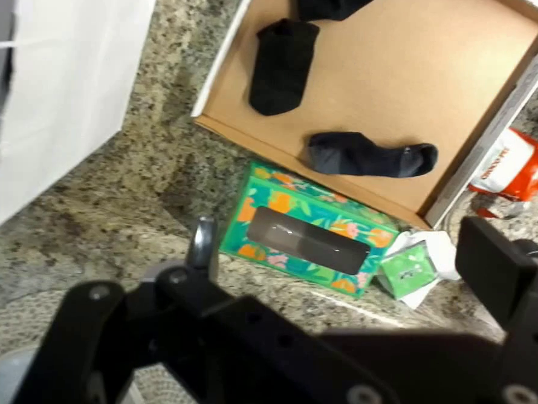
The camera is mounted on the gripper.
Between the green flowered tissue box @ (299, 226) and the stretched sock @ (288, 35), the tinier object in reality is the stretched sock.
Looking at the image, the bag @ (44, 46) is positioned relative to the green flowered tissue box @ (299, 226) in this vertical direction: up.
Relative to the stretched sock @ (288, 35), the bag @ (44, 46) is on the left in the image.
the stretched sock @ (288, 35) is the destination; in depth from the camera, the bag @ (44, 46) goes farther
